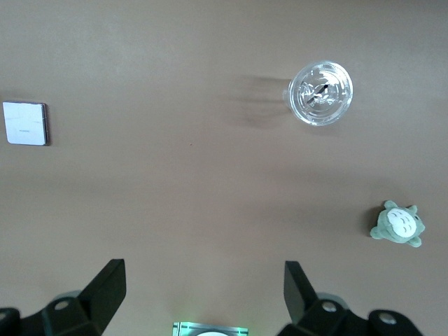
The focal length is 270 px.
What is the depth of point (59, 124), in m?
0.565
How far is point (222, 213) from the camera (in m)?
0.620
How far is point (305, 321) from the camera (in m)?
0.097
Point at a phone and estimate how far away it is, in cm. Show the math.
Pixel: (26, 124)
Endpoints: (25, 102), (25, 145)
Size in pixels = 145 − 102 = 43 px
True size ≈ 8.7 cm
Depth = focal length × true size ÷ size in pixels = 270 × 8.7 ÷ 43 = 54.6 cm
